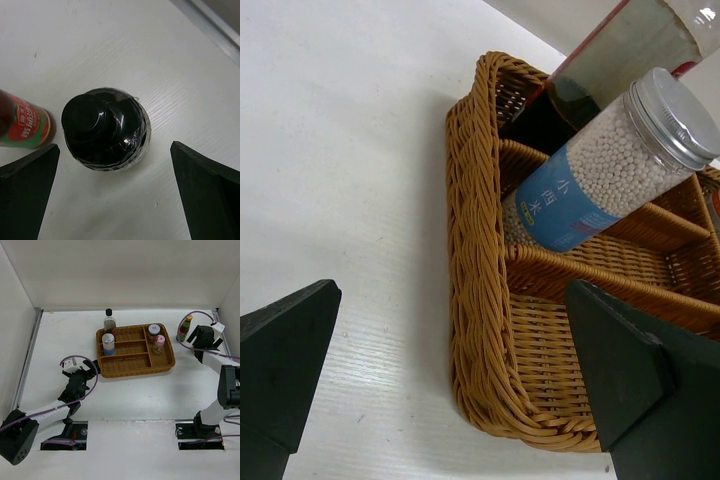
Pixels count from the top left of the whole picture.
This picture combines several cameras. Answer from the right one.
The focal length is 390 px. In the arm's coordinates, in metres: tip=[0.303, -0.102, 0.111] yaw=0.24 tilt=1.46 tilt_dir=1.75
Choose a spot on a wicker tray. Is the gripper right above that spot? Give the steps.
Wicker tray: at (474, 250)
Spot straight below the gripper: (364, 353)
Error right in the image ≈ 0.044 m
Error up in the image ≈ 0.057 m
Image right, in the arm's axes = (cos(yaw), sin(yaw)) = (cos(0.24), sin(0.24)) = (0.971, 0.238)
Image up, in the arm's axes = (-sin(yaw), cos(yaw)) = (-0.238, 0.971)
Move = error right × image right + error up × image up = 0.044 × (0.971, 0.238) + 0.057 × (-0.238, 0.971) = (0.029, 0.066) m
Target = tip + move = (0.303, -0.102) + (0.029, 0.066) = (0.332, -0.036) m
Distance to move = √(0.029² + 0.066²) = 0.072 m
Lined up (within 0.02 m)? 0.072 ≥ 0.02, so no
